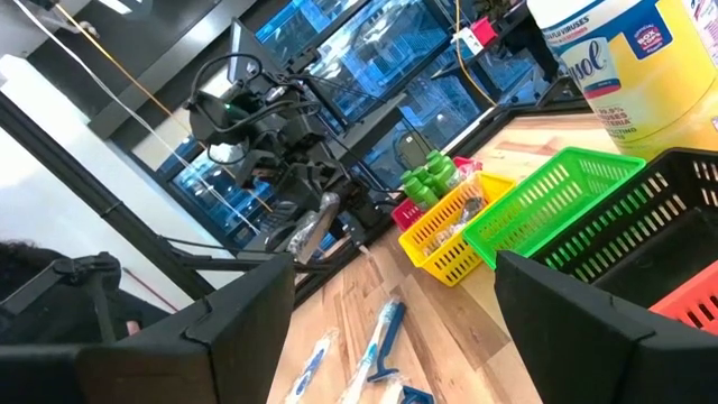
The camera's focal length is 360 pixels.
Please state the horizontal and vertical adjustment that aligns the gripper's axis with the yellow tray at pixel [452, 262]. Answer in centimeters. 9.0 centimeters right and 16.1 centimeters down
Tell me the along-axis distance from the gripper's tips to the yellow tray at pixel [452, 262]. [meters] 0.283 meters
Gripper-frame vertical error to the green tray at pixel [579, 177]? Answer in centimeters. 5.8 centimeters down
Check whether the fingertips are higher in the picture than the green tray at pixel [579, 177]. Nope
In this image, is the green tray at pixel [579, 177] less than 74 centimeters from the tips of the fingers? Yep
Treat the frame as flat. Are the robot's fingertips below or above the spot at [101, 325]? Above
